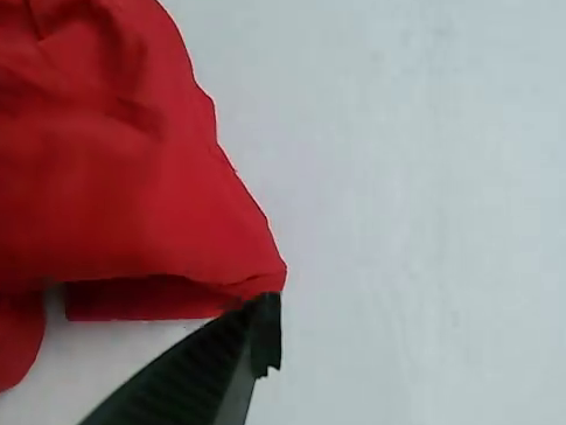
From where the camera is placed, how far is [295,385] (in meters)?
0.233

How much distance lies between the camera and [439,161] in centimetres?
27.0

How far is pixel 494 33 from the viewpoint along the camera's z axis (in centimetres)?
29.5

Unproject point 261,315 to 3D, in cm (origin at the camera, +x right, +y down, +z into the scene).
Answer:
(-0.5, 2.4, 12.4)

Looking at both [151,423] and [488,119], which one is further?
[488,119]

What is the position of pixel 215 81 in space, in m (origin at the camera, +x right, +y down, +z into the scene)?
(-0.034, -0.067, 0.274)

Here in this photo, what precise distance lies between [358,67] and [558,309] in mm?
160

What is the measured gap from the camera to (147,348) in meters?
0.234

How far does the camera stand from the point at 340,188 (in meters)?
0.262

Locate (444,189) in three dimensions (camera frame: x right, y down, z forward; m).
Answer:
(0.082, -0.012, 0.266)

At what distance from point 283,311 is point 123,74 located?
0.121m

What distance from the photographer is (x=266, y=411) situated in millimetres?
230

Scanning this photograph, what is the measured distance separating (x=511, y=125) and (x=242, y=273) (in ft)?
0.547

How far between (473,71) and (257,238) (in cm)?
15.6

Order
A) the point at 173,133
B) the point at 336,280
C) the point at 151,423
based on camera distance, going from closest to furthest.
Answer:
1. the point at 151,423
2. the point at 173,133
3. the point at 336,280

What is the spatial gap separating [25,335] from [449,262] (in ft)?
0.631

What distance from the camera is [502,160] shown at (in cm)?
27.4

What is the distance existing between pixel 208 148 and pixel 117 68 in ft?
0.159

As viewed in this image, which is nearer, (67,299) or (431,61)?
(67,299)

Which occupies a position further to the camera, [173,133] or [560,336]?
[560,336]

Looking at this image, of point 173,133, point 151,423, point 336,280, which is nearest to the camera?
point 151,423

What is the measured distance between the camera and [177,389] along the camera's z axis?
0.097 m

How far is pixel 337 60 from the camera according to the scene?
0.927 ft
